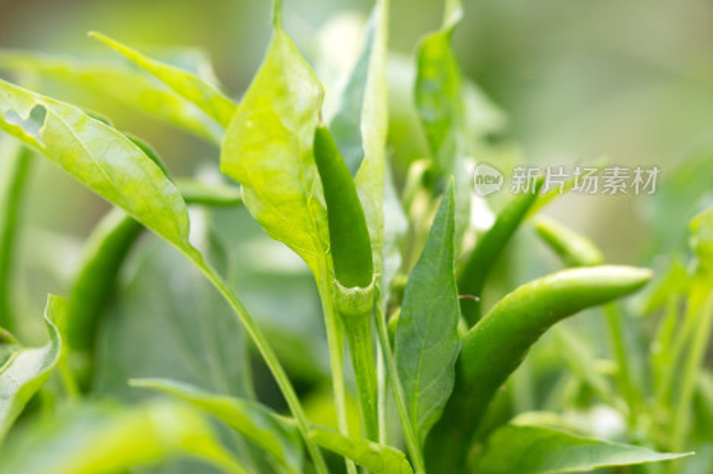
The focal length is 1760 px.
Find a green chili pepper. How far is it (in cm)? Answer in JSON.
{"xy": [510, 353], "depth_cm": 24.6}
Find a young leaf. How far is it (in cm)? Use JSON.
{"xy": [370, 114], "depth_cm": 25.4}
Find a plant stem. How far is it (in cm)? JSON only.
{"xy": [278, 379], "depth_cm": 24.9}
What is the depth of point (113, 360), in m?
0.285
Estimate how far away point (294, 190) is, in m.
0.241
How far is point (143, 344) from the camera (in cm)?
28.7
